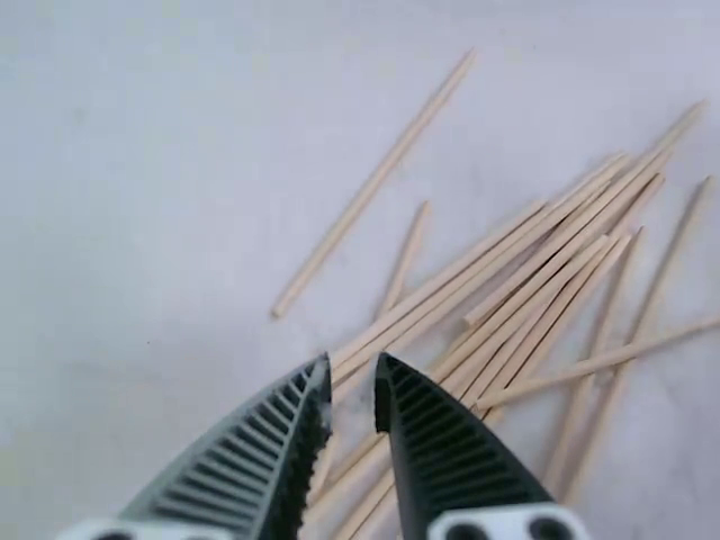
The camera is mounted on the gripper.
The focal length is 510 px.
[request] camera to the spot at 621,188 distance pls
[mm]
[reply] approx. 250 millimetres
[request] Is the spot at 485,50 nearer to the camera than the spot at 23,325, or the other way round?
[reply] the spot at 23,325
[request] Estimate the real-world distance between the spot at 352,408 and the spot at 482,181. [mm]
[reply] approx. 127 millimetres
